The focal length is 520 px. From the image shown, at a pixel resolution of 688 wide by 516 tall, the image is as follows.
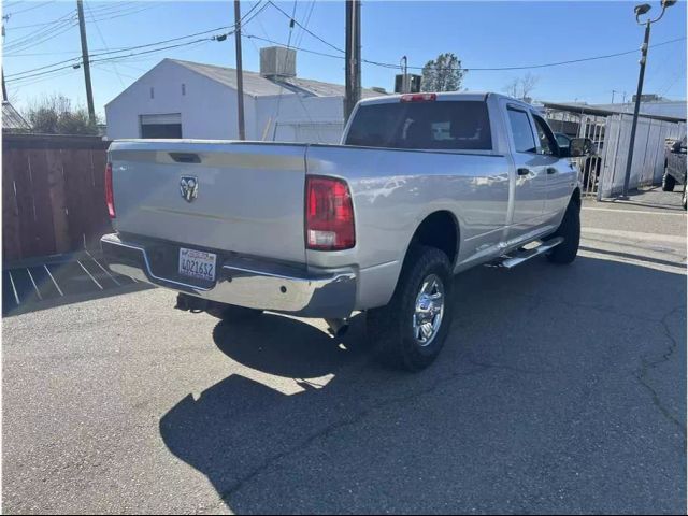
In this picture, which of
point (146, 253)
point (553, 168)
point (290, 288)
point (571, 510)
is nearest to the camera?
point (571, 510)

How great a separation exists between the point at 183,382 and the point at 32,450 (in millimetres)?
1005

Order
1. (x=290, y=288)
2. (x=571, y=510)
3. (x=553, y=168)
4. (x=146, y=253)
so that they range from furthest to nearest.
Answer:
(x=553, y=168), (x=146, y=253), (x=290, y=288), (x=571, y=510)

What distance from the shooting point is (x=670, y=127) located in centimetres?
2092

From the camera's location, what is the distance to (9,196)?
6723mm

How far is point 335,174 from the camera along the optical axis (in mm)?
2877

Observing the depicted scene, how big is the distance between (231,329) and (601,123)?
18071 mm

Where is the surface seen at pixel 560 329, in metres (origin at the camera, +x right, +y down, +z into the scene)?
(1.96, 0.65, 4.75)

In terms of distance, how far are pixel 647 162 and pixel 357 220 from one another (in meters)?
19.0

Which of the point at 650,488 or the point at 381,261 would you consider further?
the point at 381,261

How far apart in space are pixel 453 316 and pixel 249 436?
2265 mm

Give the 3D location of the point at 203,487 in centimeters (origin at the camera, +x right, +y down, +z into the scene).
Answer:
(-68, 112, 256)

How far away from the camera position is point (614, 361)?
161 inches

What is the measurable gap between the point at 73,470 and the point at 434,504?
183 centimetres

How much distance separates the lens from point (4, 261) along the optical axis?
671cm

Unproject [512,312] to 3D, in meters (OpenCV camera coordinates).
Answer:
(1.67, 0.54, 5.21)

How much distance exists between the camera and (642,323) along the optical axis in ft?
16.3

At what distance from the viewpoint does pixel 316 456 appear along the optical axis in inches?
111

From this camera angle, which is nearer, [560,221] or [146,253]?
[146,253]

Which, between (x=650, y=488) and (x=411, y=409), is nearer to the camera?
(x=650, y=488)

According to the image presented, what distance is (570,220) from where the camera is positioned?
706 cm

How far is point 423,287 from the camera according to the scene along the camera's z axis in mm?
3762

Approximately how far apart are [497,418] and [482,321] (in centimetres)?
178
